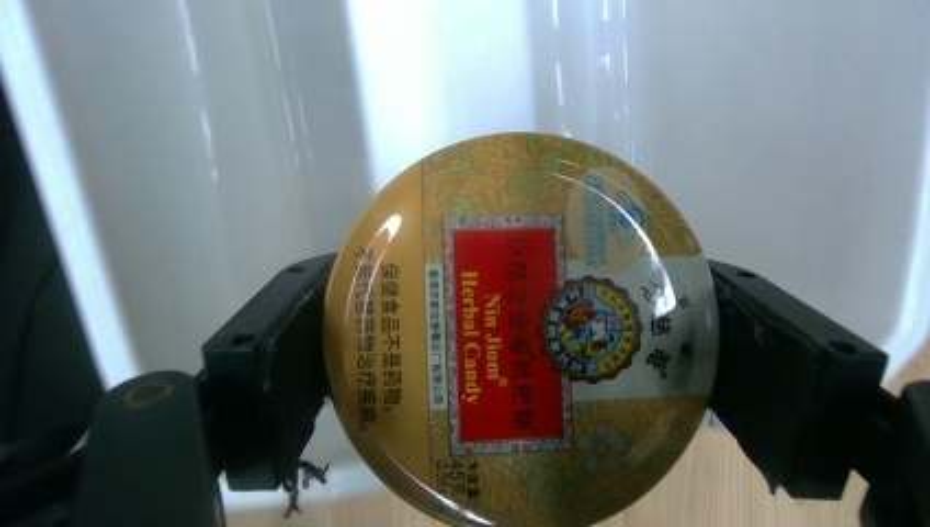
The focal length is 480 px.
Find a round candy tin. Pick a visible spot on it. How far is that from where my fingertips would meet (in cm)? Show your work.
Where the fingertips would meet: at (502, 290), depth ≈ 11.2 cm
Round candy tin: at (520, 304), depth ≈ 8.0 cm
Forward = object depth − fingertip depth = 8.0 − 11.2 = -3.2 cm
Right of the fingertips ≈ 0.1 cm
Down from the fingertips ≈ 0.0 cm
Total distance = √(forward² + right² + down²) = √((-3.2)² + 0.1² + 0.0²) = 3.2 cm
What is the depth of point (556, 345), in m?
0.081
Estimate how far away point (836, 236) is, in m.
0.247
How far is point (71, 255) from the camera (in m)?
0.208
